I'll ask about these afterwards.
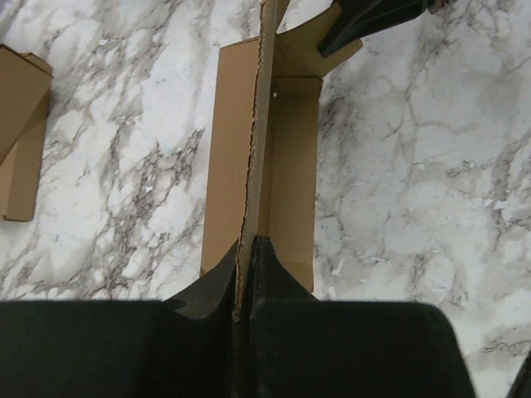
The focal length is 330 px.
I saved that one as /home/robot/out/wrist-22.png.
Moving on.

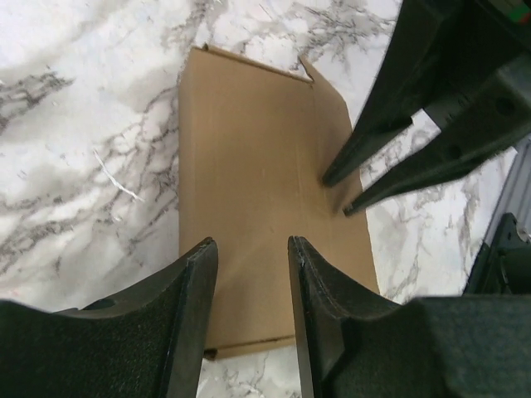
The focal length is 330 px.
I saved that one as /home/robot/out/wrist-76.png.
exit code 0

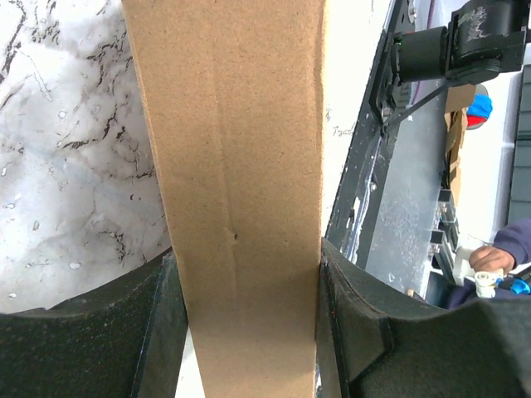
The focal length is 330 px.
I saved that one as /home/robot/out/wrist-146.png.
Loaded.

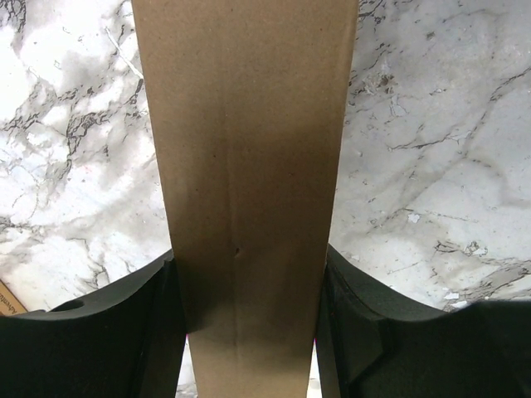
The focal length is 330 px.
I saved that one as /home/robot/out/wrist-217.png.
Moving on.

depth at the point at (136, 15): 0.08 m
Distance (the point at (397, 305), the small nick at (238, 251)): 0.06 m
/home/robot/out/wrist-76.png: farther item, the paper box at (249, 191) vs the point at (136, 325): the paper box at (249, 191)
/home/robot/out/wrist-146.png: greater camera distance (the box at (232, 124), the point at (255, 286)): the point at (255, 286)
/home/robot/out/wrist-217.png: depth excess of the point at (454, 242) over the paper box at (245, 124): 0.10 m
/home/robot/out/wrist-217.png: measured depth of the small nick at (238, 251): 0.11 m
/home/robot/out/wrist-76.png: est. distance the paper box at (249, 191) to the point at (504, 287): 0.39 m
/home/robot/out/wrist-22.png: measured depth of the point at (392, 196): 0.32 m
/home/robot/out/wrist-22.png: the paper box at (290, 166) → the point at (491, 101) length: 0.21 m
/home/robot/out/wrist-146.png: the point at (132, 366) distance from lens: 0.08 m
